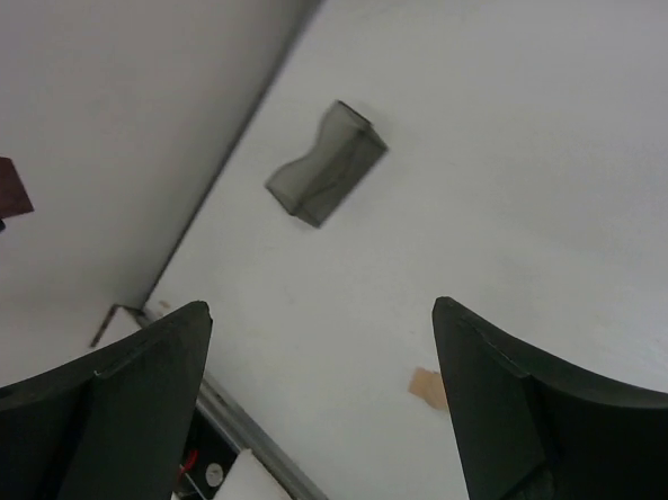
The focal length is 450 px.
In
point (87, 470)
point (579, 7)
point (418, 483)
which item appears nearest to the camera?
point (87, 470)

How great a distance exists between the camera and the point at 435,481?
459mm

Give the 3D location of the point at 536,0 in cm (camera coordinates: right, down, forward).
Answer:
(26.2, -32.2, 56.7)

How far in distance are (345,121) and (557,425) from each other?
60.4cm

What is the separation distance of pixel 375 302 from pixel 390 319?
0.030 meters

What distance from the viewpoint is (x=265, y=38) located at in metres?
0.855

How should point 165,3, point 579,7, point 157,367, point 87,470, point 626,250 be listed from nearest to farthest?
point 87,470 → point 157,367 → point 626,250 → point 579,7 → point 165,3

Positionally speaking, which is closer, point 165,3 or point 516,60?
point 516,60

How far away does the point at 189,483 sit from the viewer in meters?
0.623

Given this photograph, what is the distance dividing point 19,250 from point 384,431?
2.003 ft

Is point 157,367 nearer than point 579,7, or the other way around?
point 157,367

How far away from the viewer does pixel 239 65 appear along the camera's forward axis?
83.7 cm

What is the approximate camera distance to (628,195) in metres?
0.446

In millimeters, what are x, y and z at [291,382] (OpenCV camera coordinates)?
(-56, 175, 587)

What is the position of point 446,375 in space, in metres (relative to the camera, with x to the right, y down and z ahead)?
(0.034, 0.038, 0.134)

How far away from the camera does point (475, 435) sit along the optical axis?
4.16 inches

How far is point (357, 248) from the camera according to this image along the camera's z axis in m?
0.598

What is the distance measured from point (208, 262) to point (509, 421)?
2.291ft

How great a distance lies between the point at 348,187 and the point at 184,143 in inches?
14.72

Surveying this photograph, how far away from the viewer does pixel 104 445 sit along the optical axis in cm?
8.2

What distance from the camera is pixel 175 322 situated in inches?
4.72

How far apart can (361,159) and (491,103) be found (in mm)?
179
